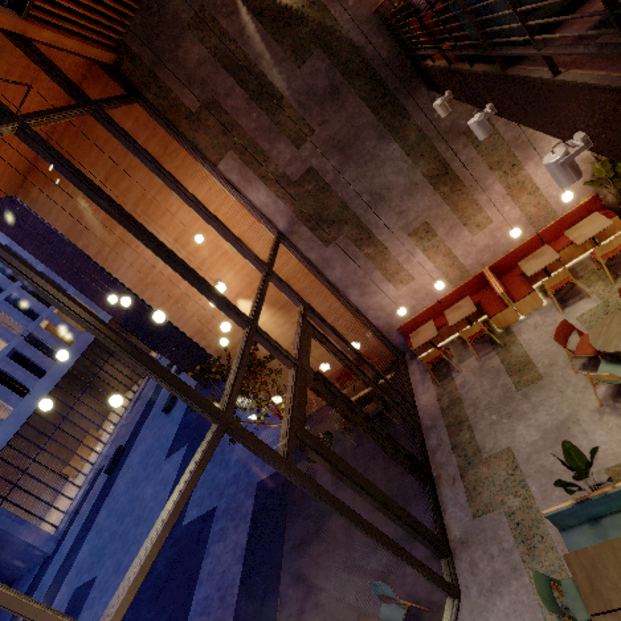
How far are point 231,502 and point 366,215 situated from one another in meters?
9.79

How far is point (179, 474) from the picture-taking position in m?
17.7

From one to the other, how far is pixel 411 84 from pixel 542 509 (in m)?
7.55

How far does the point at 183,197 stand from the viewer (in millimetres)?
7454

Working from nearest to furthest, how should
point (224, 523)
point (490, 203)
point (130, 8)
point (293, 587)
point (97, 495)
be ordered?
point (130, 8) < point (293, 587) < point (490, 203) < point (224, 523) < point (97, 495)

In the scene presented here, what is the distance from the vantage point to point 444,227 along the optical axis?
9704 mm

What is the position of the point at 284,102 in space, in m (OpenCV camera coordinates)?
(-0.56, -4.07, 8.55)

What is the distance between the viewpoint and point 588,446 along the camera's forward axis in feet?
21.5

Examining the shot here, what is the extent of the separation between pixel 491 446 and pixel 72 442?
37.8 meters

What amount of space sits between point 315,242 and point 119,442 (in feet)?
86.7

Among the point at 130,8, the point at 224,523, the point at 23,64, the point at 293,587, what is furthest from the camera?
the point at 224,523

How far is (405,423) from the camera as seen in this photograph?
9.59 meters

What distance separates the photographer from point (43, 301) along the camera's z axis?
35.5 m

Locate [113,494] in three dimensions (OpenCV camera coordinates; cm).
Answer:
(-1112, 1036, 2240)

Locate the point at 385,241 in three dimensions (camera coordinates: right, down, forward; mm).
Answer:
(1664, -1536, 9910)

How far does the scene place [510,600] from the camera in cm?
579

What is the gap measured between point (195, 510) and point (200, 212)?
11492 millimetres

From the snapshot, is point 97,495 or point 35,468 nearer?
point 97,495

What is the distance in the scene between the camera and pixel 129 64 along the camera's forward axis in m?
8.26

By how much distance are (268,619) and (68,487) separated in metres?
29.3

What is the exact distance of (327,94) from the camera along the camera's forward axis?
8473 mm

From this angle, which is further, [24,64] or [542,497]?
[24,64]

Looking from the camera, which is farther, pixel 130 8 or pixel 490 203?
pixel 490 203
